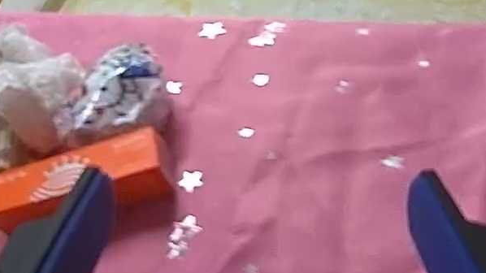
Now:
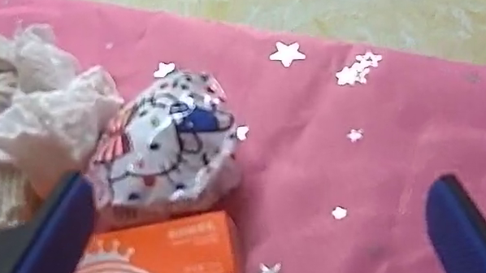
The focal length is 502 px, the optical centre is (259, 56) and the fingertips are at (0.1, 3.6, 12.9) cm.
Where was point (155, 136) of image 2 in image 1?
[104, 82]
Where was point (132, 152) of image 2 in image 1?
[88, 94]
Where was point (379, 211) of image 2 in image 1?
[278, 129]
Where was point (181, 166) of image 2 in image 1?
[123, 101]
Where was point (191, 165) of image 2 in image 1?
[130, 100]
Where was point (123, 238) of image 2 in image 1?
[81, 153]
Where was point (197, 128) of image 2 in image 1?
[135, 75]
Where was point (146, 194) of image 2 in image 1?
[97, 120]
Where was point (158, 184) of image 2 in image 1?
[106, 113]
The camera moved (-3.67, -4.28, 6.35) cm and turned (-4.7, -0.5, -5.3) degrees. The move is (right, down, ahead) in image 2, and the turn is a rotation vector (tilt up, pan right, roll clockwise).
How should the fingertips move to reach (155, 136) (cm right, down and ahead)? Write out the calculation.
Match in image 1: (104, 82)
Lens distortion: small
Without the rotation = (104, 82) rotated by (4.7, 0.5, 5.3) degrees = (109, 27)
Disparity in y = 27 - 136 = -109 px
Pixels from centre = 27 - 56 = -29 px
Depth = (focal length * move down - pixels from centre * move ahead) / disparity = (502 * (-4.28) - (-29) * 6.35) / (-109) = (-2148.56 - (-184.15)) / (-109) = -1964.41 / (-109) = 18.0 cm
Right of the camera ~ -3.9 cm
Down from the camera ~ 3.0 cm
Offset = (right, down, depth) - fingertips = (-3.9, 3.0, 18.0) - (0.1, 3.6, 12.9) = (-4.0, -0.6, 5.1) cm
If I closed now, would that point be between the fingertips? no
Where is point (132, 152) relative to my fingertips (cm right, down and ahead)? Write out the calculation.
Match in image 1: (88, 94)
Lens distortion: small
Without the rotation = (88, 94) rotated by (4.7, 0.5, 5.3) degrees = (92, 37)
Disparity in y = 37 - 152 = -115 px
Pixels from centre = 37 - 56 = -19 px
Depth = (focal length * move down - pixels from centre * move ahead) / disparity = (502 * (-4.28) - (-19) * 6.35) / (-115) = (-2148.56 - (-120.65)) / (-115) = -2027.91 / (-115) = 17.6 cm
Right of the camera ~ -4.7 cm
Down from the camera ~ 3.5 cm
Offset = (right, down, depth) - fingertips = (-4.7, 3.5, 17.6) - (0.1, 3.6, 12.9) = (-4.8, -0.1, 4.7) cm
If I closed now, would that point be between the fingertips? no
